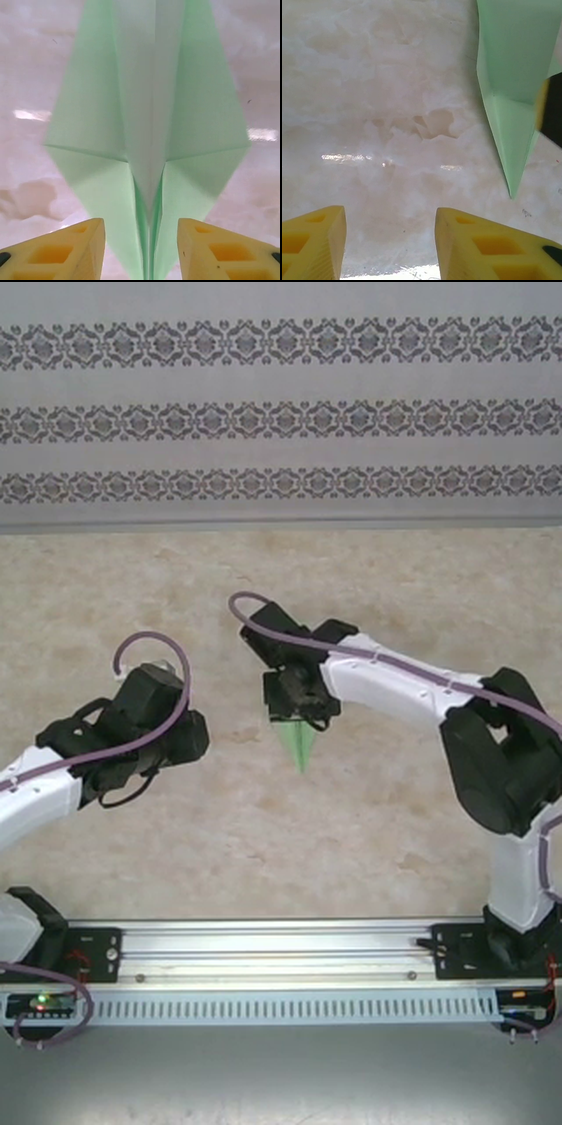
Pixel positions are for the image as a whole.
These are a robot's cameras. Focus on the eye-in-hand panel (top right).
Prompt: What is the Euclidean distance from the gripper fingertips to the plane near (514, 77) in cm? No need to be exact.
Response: 21

